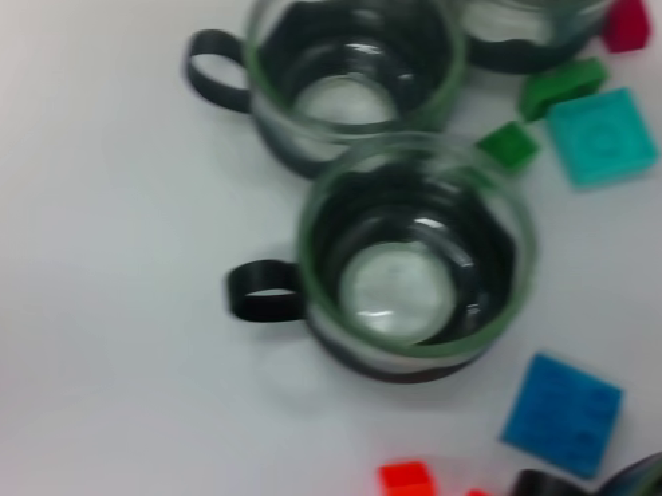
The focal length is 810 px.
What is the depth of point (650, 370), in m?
0.285
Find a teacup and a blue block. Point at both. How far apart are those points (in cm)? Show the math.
Teacup: pixel (413, 258), depth: about 29.7 cm
Blue block: pixel (560, 412), depth: about 27.2 cm
Difference in the image plane: about 6.9 cm
Depth difference = 29.7 - 27.2 = 2.5 cm
Total distance = sqrt(difference in the image plane^2 + depth difference^2) = sqrt(6.9^2 + 2.5^2) = 7.3 cm
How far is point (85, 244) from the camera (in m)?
0.299
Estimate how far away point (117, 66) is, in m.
0.329
